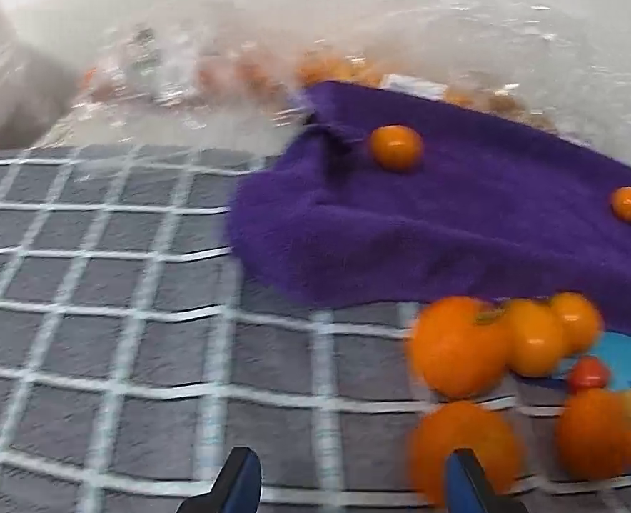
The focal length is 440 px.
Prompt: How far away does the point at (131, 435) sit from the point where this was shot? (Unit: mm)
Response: Around 139 mm.

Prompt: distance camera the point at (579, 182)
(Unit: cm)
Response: Around 35.2 cm.

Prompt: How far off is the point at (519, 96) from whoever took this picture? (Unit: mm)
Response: Around 412 mm.

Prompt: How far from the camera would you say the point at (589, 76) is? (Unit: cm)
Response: Around 40.1 cm.

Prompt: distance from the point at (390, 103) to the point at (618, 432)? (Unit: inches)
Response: Around 11.5 in.

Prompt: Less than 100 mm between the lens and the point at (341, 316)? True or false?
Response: False.

